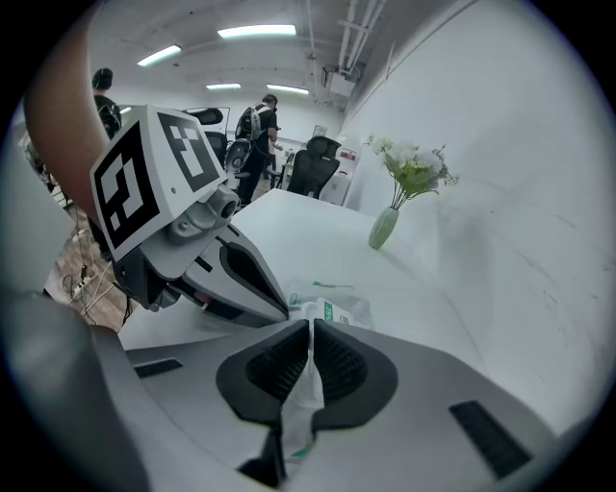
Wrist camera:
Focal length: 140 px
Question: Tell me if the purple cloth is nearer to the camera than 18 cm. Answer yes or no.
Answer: purple cloth not found

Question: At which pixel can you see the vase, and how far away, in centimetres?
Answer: x=384, y=228, 38.4 cm

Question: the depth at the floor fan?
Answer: no floor fan visible

